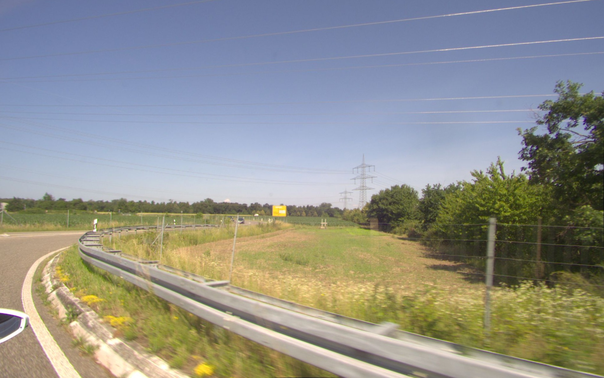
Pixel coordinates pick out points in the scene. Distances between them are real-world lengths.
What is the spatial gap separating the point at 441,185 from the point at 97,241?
125 ft

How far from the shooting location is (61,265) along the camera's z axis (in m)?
7.38

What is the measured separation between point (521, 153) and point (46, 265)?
16.3 meters

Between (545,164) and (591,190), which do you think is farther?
(545,164)

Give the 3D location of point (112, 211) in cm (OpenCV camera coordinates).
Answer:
(-2152, 179, 3495)

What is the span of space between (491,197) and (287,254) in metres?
12.4

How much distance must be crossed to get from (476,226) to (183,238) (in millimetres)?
20847

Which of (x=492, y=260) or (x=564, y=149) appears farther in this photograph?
(x=492, y=260)

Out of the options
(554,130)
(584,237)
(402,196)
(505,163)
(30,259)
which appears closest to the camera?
(584,237)

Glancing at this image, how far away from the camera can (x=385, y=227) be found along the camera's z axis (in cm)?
6152

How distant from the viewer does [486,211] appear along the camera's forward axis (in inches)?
702

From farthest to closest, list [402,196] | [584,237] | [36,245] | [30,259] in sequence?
[402,196] > [36,245] > [30,259] > [584,237]

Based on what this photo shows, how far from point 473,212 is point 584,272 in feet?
27.9

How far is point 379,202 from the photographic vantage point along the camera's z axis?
61.9 meters

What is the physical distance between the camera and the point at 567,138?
10.7 metres

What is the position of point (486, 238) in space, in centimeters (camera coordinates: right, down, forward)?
(1067, 241, 1789)

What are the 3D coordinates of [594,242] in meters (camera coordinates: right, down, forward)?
(7.83, 1.23, 8.28)

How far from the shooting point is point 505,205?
1555 cm

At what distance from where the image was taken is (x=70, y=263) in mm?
7697

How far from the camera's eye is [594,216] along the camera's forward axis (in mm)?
8549

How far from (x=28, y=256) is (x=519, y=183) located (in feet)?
72.0

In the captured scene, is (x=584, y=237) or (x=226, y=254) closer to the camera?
(x=584, y=237)

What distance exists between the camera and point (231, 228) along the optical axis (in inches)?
1531
